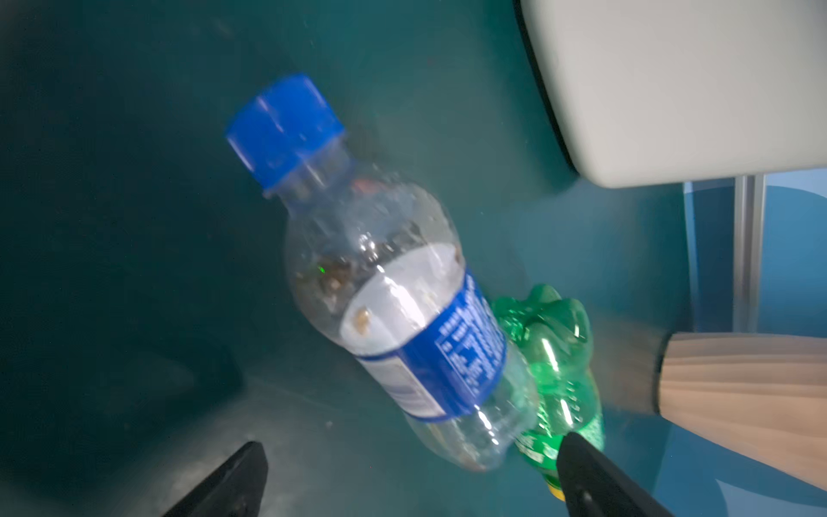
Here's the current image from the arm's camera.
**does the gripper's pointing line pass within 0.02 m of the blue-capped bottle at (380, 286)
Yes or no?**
No

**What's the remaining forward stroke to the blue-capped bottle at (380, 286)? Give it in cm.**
1.5 cm

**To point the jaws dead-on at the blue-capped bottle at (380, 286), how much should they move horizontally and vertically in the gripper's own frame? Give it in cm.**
Left: 0.7 cm; up: 4.9 cm

